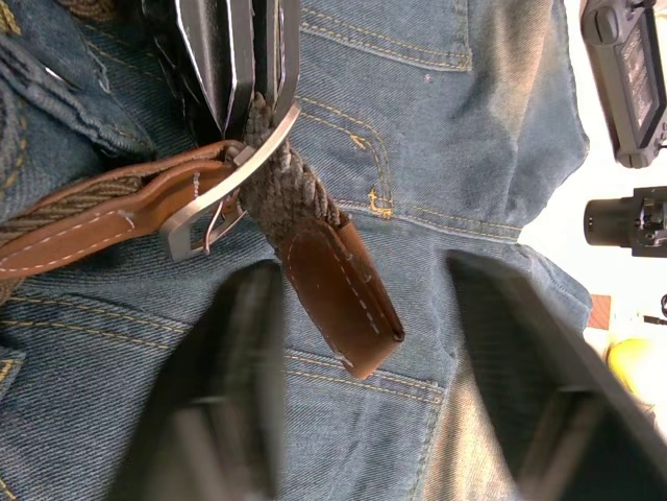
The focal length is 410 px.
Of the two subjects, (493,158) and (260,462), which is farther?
(493,158)

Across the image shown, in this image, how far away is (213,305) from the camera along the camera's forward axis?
0.08 meters

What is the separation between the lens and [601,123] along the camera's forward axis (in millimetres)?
442

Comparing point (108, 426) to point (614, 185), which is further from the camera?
point (614, 185)

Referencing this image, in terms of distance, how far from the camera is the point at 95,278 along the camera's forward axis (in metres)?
0.12

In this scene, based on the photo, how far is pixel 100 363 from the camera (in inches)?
4.83

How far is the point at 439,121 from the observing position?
23.5cm

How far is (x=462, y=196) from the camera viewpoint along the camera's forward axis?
0.796ft

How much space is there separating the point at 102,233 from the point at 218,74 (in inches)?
1.69

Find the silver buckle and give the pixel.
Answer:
(245, 157)

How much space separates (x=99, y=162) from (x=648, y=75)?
0.56 metres

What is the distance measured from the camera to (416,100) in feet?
0.73

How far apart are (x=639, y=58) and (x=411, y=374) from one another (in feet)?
1.42

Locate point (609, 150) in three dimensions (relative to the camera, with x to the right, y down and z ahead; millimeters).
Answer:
(315, -109, 459)

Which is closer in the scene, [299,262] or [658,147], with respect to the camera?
[299,262]

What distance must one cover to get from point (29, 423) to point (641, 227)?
1.521 feet

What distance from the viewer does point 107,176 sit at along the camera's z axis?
76mm

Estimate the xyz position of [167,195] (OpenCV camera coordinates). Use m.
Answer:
(-0.033, -0.011, 0.084)
